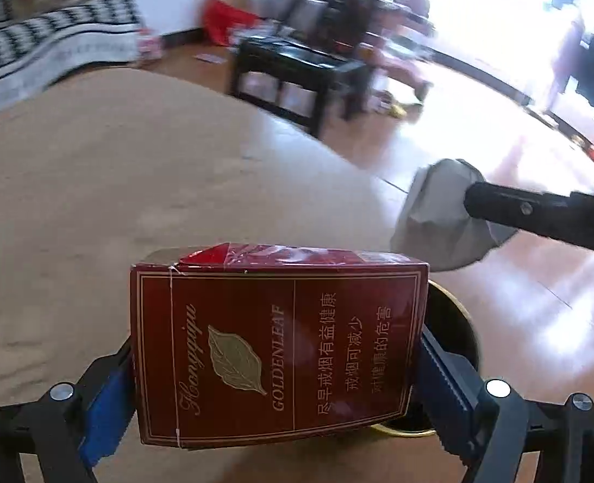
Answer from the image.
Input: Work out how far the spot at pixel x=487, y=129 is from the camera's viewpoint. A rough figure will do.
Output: That's 167 cm.
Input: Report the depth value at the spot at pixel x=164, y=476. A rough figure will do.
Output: Estimated at 13 cm.
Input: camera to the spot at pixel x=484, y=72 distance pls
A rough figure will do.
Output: Somewhere near 240 cm.
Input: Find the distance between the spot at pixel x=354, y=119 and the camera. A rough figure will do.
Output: The depth is 135 cm.
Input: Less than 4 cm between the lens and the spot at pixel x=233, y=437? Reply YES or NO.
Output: NO.
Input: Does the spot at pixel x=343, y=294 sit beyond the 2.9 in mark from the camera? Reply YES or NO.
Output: YES.
